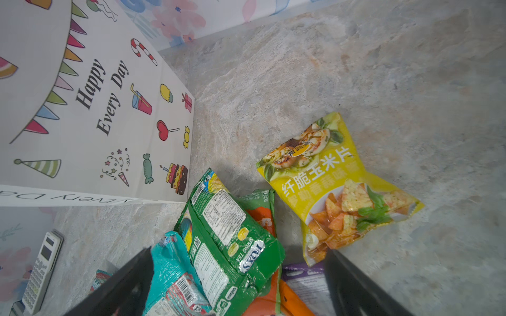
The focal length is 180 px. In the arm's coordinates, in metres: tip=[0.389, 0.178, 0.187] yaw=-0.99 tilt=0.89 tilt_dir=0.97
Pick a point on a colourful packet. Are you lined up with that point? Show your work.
Colourful packet: pixel (343, 202)
Where the gripper would land if lowered vertically: (291, 236)
Offset right in the picture ≈ 0.065 m
Offset up in the picture ≈ 0.036 m
Picture right, in the arm's axes = (cos(yaw), sin(yaw)) = (cos(-0.99), sin(-0.99)) = (0.549, -0.836)
Picture up, in the arm's axes = (-sin(yaw), cos(yaw)) = (0.836, 0.549)
Move = offset right × picture right + offset up × picture up = 0.065 × (0.549, -0.836) + 0.036 × (0.836, 0.549) = (0.066, -0.035) m
Goal = tip + move = (0.389, 0.178) + (0.066, -0.035) = (0.455, 0.143) m
Distance to move = √(0.066² + (-0.035)²) = 0.075 m
Lined up (within 0.02 m)? 0.075 ≥ 0.02, so no
